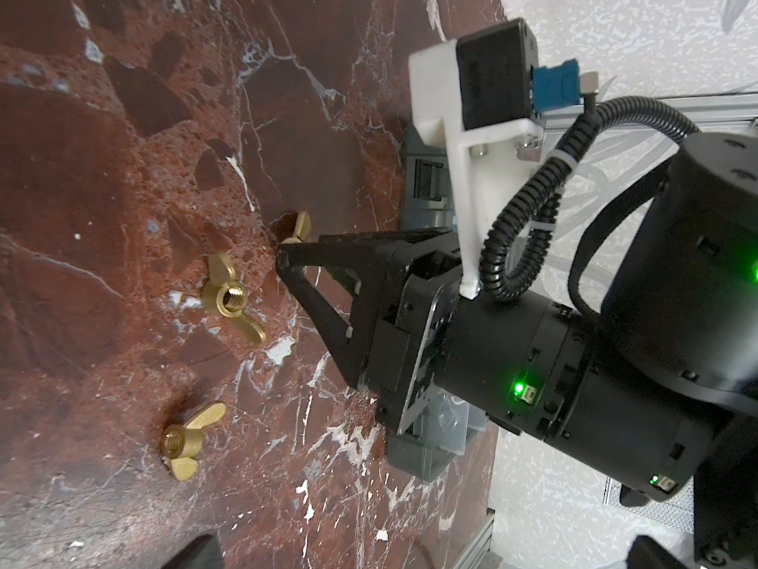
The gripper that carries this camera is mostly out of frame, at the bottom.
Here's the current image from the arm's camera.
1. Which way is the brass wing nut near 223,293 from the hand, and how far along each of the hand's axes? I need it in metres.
left by 0.098; up by 0.016; forward by 0.116
